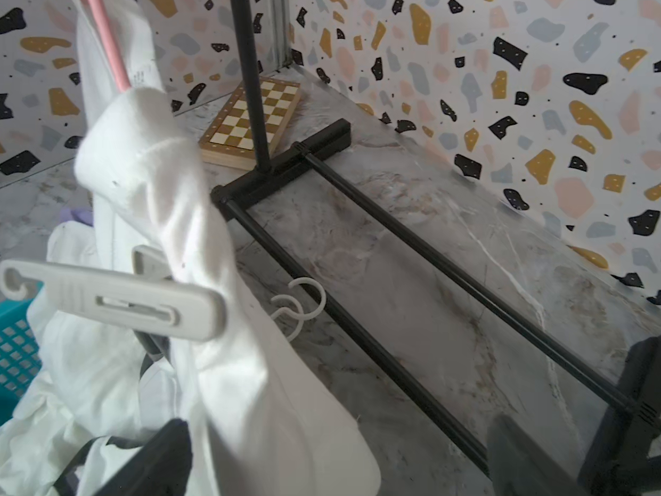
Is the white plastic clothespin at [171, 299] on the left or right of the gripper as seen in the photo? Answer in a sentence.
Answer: Aligning the TCP with the white plastic clothespin at [171, 299] requires a shift to the left.
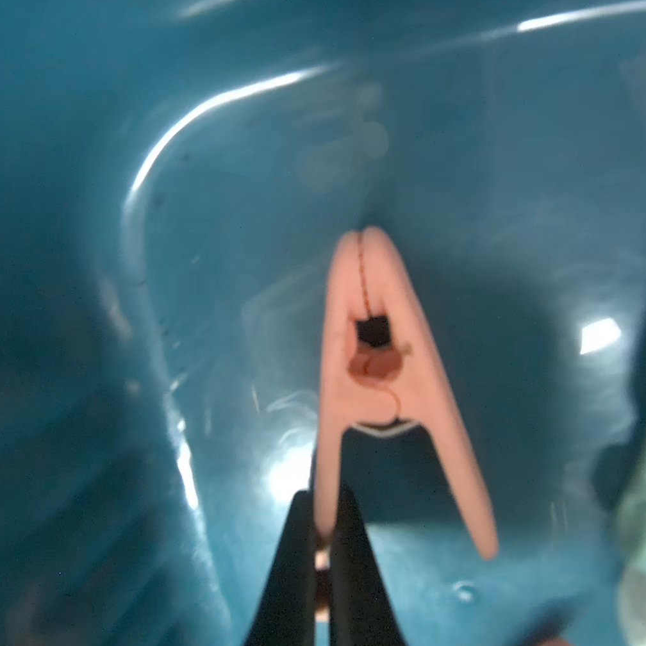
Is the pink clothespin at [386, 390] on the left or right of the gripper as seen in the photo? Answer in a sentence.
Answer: Aligning the TCP with the pink clothespin at [386, 390] requires a shift to the right.
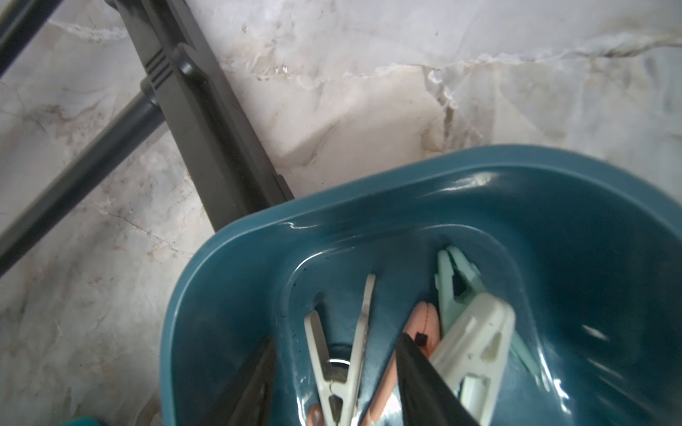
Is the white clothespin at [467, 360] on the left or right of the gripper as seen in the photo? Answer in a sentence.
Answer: Aligning the TCP with the white clothespin at [467, 360] requires a shift to the right.
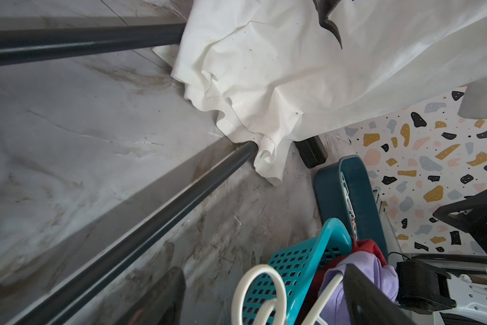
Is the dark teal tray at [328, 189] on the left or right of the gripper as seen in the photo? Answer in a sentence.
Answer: Aligning the TCP with the dark teal tray at [328, 189] requires a shift to the right.
